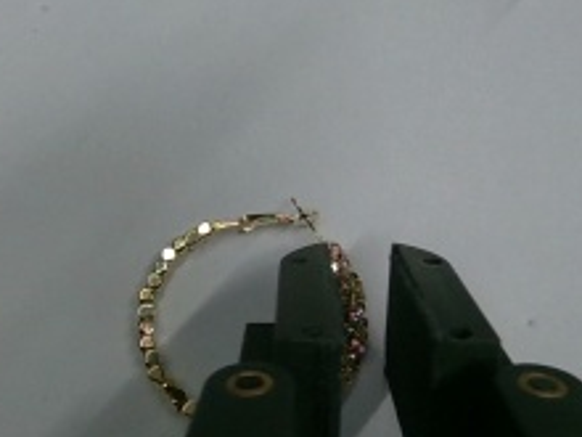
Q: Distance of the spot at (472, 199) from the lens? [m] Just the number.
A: 0.131
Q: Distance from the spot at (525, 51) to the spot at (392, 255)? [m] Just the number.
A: 0.082
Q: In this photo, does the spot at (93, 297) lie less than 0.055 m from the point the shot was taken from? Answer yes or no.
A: no
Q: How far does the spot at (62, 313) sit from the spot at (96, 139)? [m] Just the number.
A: 0.038
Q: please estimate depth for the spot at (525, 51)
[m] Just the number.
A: 0.148
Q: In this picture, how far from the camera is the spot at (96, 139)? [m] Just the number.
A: 0.126
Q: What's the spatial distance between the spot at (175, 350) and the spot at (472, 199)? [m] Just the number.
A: 0.073
